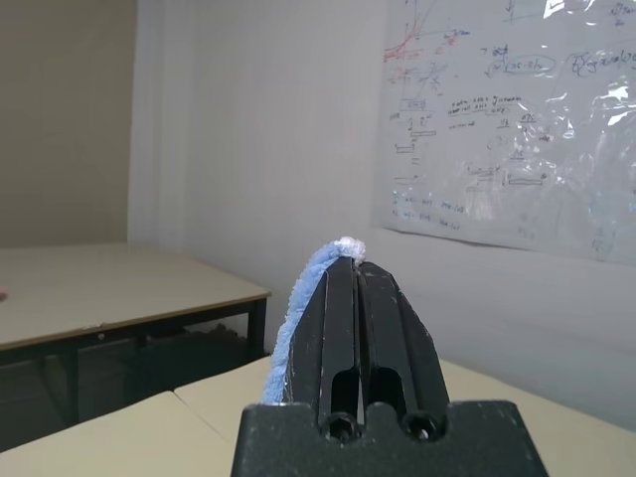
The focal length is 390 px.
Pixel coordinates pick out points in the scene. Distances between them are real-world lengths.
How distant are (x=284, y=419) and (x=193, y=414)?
2.420ft

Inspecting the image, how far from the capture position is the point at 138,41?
1.948 metres

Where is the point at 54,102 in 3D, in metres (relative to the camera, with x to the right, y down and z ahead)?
(-1.179, -0.619, 1.780)

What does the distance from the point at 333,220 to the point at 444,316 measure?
1.653 feet

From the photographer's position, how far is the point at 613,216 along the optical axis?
89.1 centimetres

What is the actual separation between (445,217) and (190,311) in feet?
2.741

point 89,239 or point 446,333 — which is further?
point 89,239

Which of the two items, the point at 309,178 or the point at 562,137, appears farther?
the point at 309,178

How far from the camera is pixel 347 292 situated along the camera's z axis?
100 mm

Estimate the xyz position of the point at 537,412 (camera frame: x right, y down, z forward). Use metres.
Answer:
(0.462, 0.359, 0.804)

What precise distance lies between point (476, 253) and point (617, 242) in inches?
12.53

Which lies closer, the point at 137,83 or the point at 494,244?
the point at 494,244

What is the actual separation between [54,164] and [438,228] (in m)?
1.731

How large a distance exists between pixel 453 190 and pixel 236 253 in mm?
1051

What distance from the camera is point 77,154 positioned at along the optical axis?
1.877 m

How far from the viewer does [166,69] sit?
2.012m

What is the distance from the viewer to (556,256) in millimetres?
971

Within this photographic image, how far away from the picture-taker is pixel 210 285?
1.503 metres

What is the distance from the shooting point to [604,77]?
882mm

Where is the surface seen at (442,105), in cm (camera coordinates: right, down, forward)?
(37.3, -38.1, 112.5)

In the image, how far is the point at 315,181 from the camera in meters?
1.464
